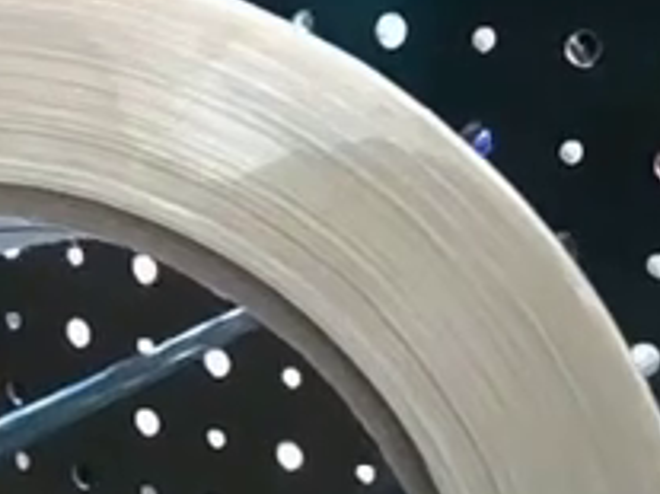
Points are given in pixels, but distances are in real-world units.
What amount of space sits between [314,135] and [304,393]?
0.491 ft

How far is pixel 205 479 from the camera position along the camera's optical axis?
0.236 m

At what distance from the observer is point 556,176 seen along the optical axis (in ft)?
0.597

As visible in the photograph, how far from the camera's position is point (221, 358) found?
22.8 cm

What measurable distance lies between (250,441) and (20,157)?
0.519 ft

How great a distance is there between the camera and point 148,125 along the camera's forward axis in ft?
0.255

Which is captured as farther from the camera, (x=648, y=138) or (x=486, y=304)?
(x=648, y=138)

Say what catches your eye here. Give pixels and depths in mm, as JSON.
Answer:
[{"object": "roll", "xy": [52, 170], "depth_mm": 79}]

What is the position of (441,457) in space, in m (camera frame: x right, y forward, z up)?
(0.008, 0.074, -0.015)

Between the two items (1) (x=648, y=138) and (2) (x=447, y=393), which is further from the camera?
(1) (x=648, y=138)

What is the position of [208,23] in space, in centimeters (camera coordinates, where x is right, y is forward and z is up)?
(-0.8, 7.7, 1.6)

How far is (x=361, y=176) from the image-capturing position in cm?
7.6

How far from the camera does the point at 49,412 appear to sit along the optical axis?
248 millimetres

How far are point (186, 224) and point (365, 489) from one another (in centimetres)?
15.0

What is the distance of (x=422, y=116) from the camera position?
0.076 meters

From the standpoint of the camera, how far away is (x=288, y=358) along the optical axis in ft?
0.725
